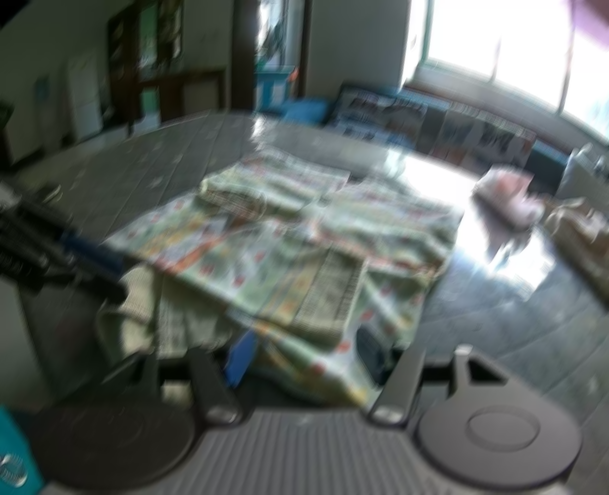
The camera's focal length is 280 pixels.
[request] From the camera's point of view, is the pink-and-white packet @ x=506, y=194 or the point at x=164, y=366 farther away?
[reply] pink-and-white packet @ x=506, y=194
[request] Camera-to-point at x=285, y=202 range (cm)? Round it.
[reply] 34
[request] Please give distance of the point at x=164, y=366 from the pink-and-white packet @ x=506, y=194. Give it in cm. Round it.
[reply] 50
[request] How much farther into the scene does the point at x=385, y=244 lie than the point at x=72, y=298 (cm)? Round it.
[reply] 9
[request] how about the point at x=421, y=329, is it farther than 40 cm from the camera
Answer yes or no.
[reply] no
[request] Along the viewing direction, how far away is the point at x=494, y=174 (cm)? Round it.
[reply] 40
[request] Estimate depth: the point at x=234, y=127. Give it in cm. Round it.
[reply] 63
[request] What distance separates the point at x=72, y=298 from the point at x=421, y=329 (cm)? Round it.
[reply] 32
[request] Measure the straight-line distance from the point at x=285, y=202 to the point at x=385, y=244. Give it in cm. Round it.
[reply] 13
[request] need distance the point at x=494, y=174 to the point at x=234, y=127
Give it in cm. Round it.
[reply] 59
